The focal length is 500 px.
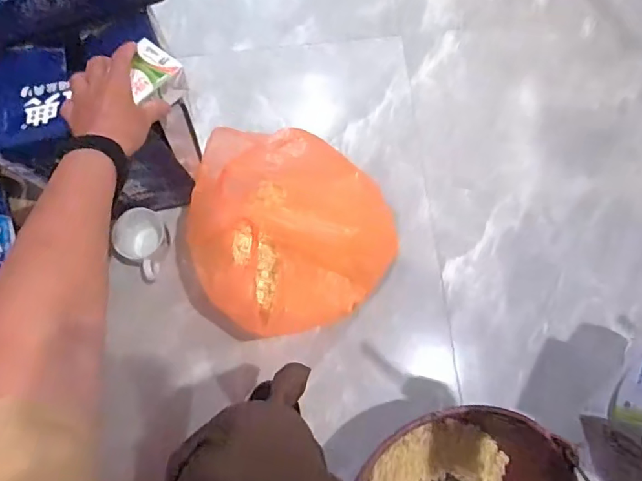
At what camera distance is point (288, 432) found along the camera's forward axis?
0.364m

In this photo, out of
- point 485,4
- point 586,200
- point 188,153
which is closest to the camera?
point 188,153

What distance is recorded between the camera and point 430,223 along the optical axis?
2.899ft

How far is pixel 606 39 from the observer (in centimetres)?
97.1

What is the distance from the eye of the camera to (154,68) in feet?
1.747

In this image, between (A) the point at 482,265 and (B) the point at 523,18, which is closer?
(A) the point at 482,265

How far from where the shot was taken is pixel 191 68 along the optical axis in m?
0.947

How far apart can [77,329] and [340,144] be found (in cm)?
69.0

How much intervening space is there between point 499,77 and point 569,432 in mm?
611

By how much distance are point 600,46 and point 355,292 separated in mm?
660

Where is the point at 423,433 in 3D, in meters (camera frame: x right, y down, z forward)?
(0.140, 0.269, 0.715)

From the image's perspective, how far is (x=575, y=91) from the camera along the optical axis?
936mm

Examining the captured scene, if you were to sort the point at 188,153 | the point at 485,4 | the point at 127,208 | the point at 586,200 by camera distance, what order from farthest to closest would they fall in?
the point at 485,4 → the point at 586,200 → the point at 127,208 → the point at 188,153

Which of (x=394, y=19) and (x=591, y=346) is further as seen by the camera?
(x=394, y=19)

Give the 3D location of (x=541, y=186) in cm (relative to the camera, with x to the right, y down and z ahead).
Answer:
(38.3, -9.6, 90.3)

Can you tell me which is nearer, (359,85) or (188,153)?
(188,153)

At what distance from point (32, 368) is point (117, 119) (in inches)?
11.04

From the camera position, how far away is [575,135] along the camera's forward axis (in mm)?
922

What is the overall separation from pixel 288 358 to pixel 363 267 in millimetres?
192

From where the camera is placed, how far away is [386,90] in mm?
946

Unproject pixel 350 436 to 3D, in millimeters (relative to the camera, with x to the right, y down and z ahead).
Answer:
(43, 305, 791)

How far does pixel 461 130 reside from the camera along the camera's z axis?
0.921m

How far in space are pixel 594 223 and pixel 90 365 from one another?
33.79 inches
